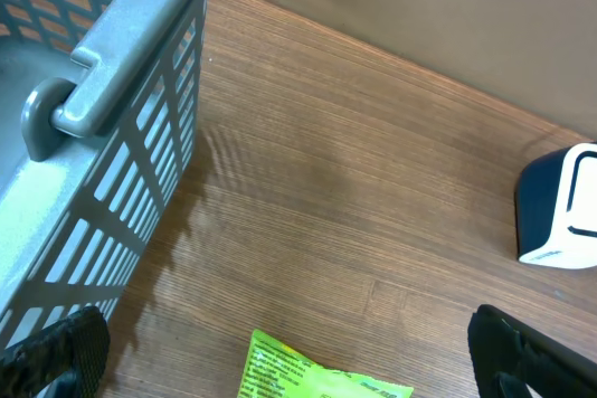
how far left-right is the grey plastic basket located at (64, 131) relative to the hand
Maybe 7.5 centimeters to the left.
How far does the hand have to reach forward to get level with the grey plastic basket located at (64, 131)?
4.6 centimeters forward.
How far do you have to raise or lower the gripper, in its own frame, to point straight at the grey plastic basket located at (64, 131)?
Shift 3.9 centimeters up.
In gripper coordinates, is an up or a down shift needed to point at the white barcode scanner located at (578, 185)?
You'd move down.
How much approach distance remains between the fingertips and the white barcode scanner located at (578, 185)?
25.7 centimeters along the approach axis.
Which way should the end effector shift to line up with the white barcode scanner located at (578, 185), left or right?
Going by the photo, right.
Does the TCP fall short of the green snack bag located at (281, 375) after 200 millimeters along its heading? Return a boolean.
False
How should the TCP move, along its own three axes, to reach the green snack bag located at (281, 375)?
Go 0.8 centimeters to the left, 19.9 centimeters down and 13.9 centimeters forward.
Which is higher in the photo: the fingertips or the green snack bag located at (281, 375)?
In the photo, the fingertips appear higher than the green snack bag located at (281, 375).
